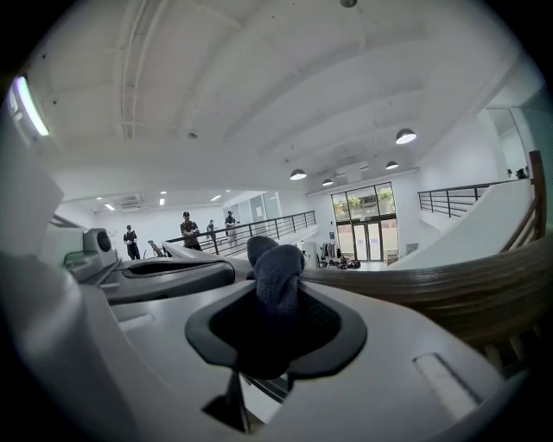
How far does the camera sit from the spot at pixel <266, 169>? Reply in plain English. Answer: It's roughly 4.69 m from the lens.
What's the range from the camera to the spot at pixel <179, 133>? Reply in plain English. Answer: Somewhere near 2.22 m.
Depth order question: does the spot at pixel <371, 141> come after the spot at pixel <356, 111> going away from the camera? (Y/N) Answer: Y.
